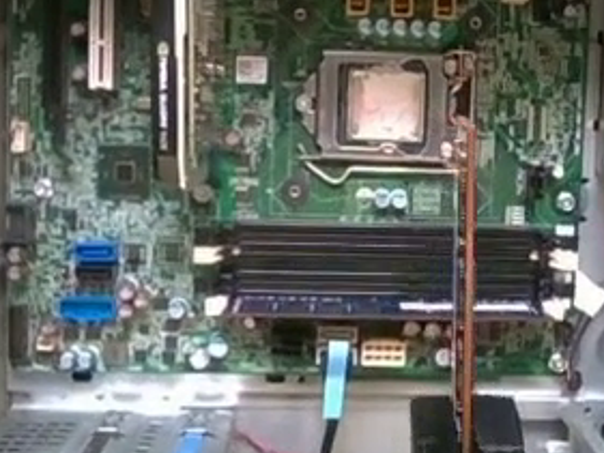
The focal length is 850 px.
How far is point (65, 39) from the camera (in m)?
0.34
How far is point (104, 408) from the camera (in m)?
0.37
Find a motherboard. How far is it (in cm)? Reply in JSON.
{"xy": [259, 24], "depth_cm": 35.8}
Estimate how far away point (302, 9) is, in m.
0.36
